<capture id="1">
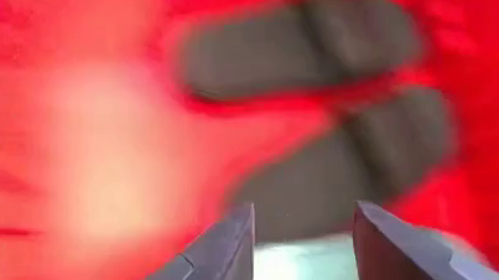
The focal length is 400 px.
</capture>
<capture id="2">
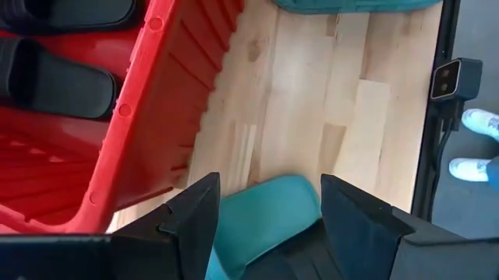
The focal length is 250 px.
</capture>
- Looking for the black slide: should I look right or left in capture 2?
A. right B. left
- B
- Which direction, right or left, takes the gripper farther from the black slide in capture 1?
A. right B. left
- B
